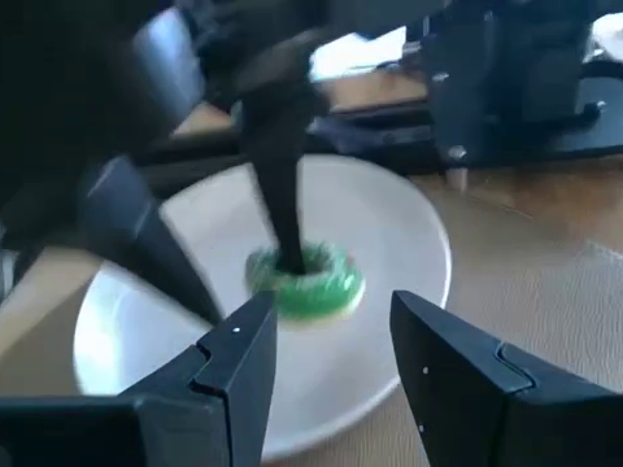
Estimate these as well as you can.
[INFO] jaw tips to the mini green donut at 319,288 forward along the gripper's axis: 1.5 in
